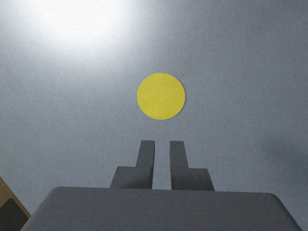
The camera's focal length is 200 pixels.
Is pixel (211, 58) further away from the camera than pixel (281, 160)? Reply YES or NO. NO
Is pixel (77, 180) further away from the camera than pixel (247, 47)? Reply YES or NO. YES
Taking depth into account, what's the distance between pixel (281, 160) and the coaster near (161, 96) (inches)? approx. 11.4 in
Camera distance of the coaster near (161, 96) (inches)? approx. 14.8 in
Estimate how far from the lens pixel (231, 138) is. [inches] approx. 15.9 in
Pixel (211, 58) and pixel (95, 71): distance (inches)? approx. 8.4 in
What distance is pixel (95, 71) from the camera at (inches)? approx. 14.6 in
